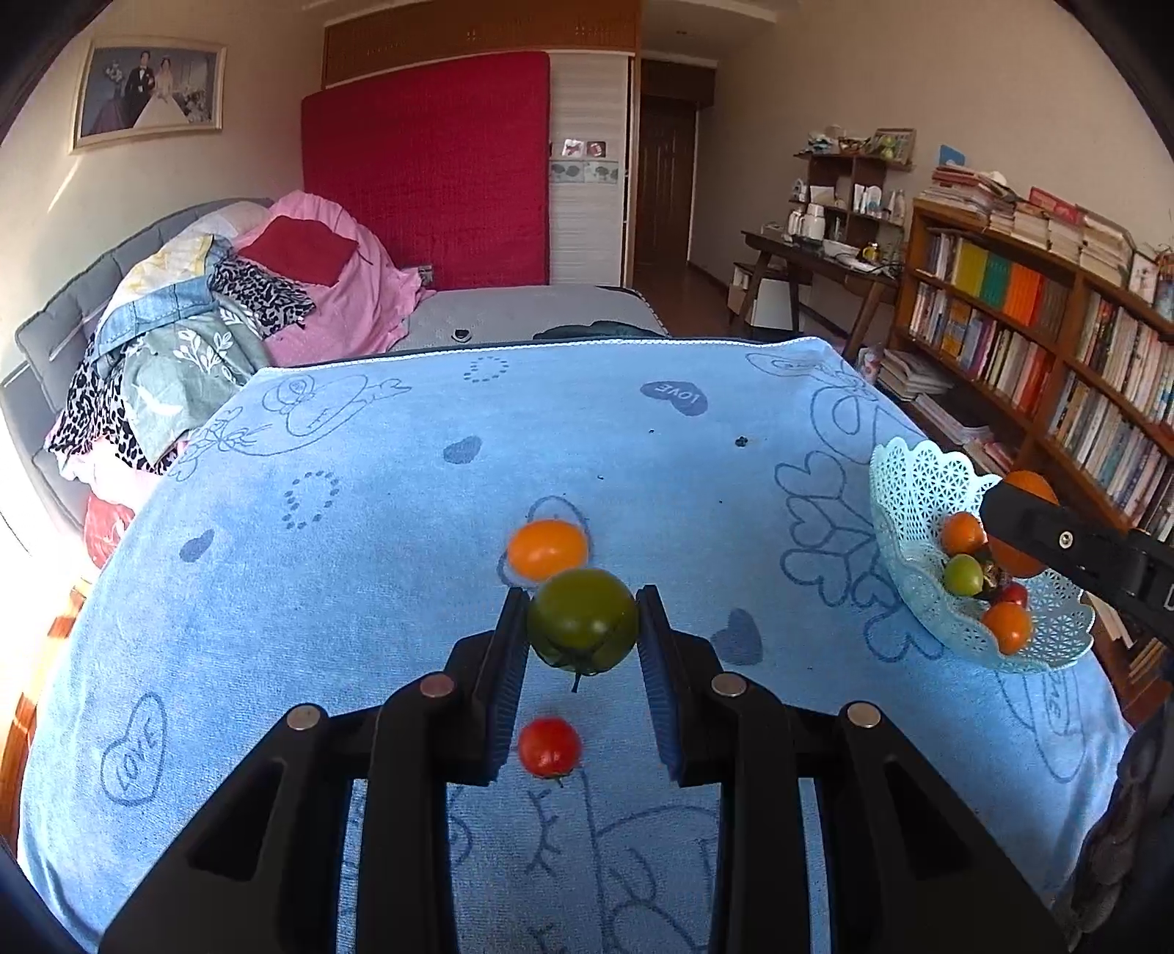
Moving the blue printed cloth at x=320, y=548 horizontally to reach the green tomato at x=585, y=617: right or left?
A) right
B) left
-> A
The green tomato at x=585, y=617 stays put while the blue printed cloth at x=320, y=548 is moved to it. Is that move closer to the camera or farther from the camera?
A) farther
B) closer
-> B
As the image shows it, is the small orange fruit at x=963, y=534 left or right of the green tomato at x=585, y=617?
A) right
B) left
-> A
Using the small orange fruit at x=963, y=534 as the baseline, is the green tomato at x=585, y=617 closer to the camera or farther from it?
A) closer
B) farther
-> A
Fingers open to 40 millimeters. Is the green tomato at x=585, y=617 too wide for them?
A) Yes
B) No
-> B
